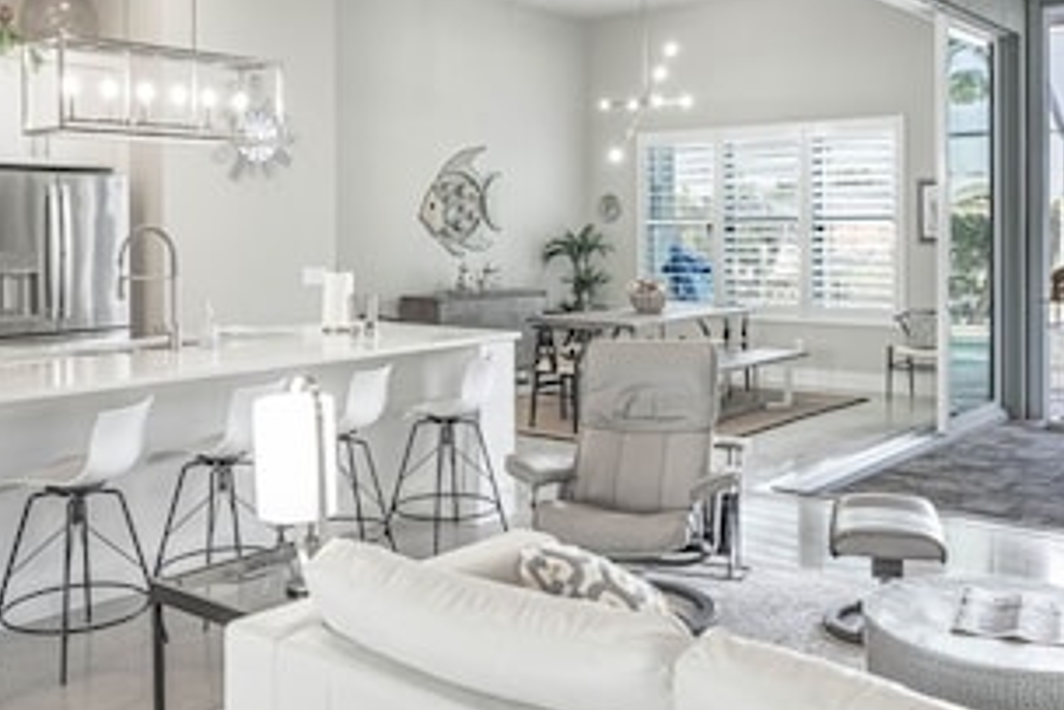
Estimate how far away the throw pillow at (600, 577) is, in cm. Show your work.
Opposite edges: (516, 568), (667, 602)
Physical size ≈ 31.8 cm
Size in the image = √((667 − 516)² + (602 − 568)²) = 155 px
Focal length ≈ 1160 px
Distance = focal length × physical size ÷ size in the image = 1160 × 31.8 ÷ 155 = 238.0 cm
